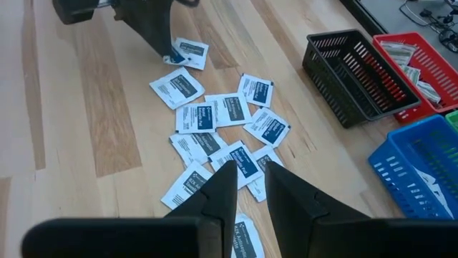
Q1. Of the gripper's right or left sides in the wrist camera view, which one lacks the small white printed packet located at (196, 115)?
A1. right

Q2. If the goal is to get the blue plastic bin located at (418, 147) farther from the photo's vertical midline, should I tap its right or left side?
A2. left

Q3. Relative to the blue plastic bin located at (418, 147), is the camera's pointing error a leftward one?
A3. yes

